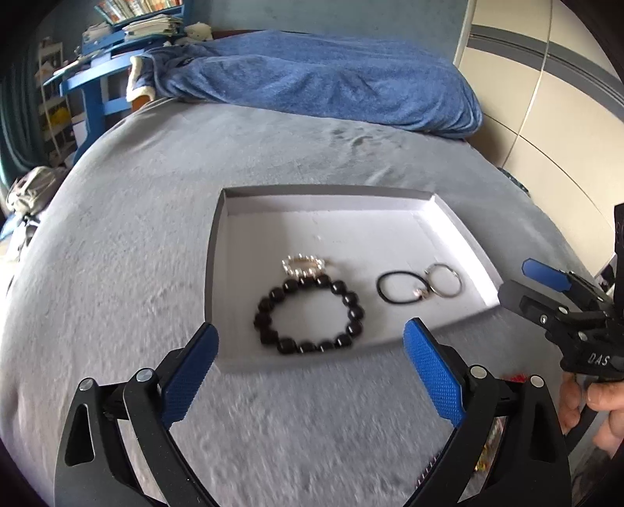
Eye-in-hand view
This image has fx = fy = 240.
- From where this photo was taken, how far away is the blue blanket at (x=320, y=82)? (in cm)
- Looks like 65.4 centimeters.
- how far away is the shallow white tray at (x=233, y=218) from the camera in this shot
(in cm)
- It's 26.2 centimeters away.
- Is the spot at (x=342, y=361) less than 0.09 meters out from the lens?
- No.
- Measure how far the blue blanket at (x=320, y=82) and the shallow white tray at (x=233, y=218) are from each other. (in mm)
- Best guess: 683 millimeters.
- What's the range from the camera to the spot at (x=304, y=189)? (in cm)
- 26.9 centimeters or so.
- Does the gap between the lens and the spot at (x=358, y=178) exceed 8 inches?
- Yes.
